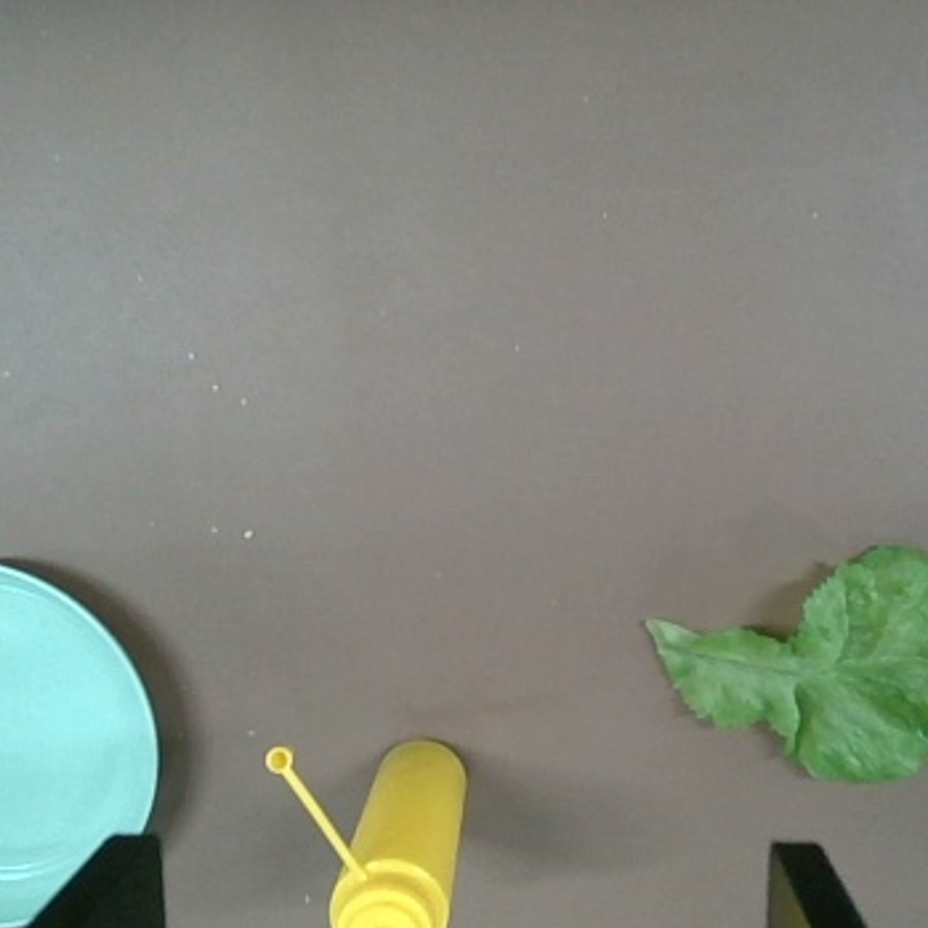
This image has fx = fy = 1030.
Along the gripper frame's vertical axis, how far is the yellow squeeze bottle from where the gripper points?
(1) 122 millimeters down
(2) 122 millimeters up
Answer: (1) 122 millimeters down
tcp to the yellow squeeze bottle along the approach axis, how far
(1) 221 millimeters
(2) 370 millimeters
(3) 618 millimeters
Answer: (1) 221 millimeters
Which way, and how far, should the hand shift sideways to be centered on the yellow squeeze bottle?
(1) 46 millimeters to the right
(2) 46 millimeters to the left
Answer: (2) 46 millimeters to the left
